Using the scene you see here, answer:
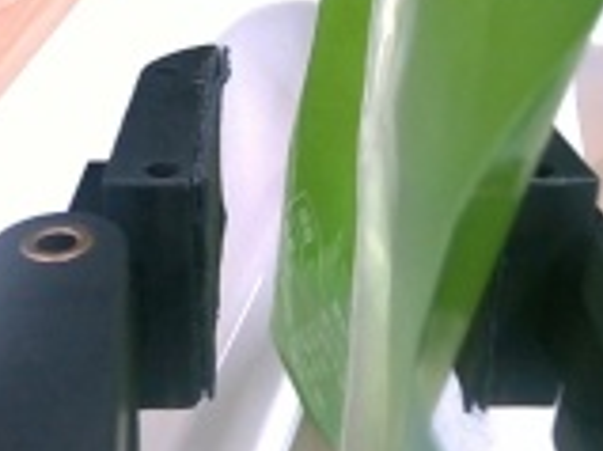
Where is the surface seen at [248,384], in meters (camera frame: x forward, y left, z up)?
(0.273, 0.018, -0.051)

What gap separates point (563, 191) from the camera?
0.085 meters

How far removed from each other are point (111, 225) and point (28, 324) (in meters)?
0.015

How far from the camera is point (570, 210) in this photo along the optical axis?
0.086 m

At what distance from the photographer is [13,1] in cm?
46.0

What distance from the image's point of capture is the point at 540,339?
3.68 inches

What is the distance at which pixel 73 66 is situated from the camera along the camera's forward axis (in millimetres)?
393

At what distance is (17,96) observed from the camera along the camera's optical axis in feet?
1.254

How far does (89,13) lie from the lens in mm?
418

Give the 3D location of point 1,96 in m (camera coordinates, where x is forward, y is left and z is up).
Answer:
(0.408, 0.152, 0.066)

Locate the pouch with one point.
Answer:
(449, 81)

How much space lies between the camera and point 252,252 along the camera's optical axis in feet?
0.952
